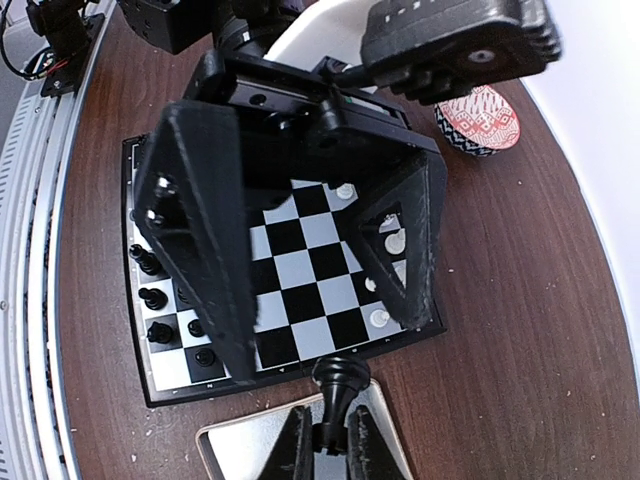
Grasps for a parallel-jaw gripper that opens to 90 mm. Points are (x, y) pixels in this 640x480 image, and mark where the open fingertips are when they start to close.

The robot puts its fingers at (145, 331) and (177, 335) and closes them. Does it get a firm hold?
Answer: Yes

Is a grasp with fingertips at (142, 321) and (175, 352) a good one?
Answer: Yes

